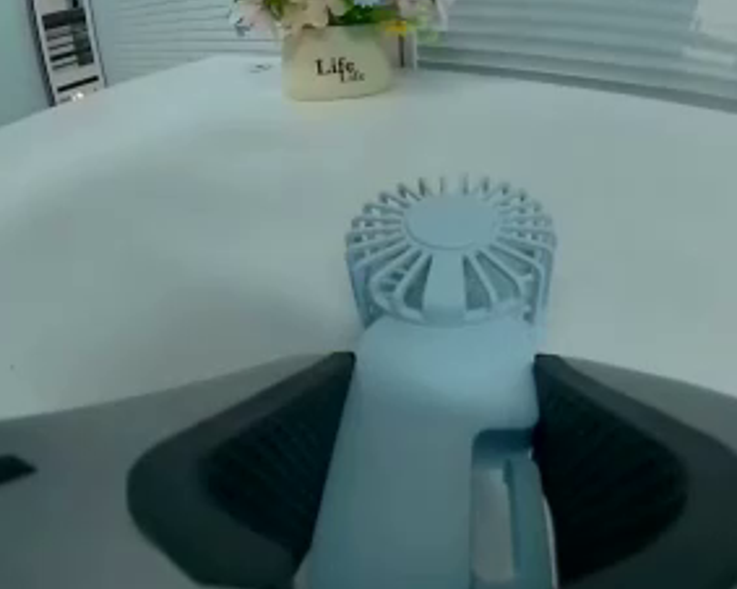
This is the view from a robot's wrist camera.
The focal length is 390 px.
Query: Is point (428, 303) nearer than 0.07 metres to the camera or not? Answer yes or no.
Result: No
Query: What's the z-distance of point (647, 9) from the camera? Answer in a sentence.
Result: I'd estimate 0.282 metres.
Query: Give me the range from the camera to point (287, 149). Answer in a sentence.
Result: The depth is 0.291 metres.
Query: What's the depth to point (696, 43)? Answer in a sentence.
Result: I'd estimate 0.274 metres.
